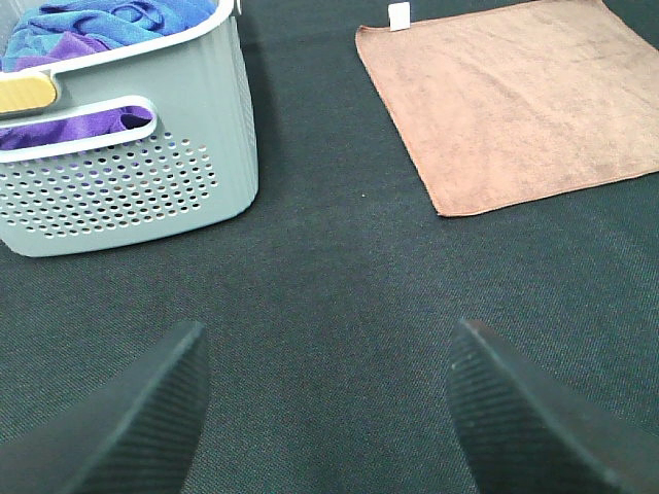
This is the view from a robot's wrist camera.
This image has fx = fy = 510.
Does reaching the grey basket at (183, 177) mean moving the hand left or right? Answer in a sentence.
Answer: That's left.
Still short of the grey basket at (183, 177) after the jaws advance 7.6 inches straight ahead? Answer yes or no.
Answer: yes
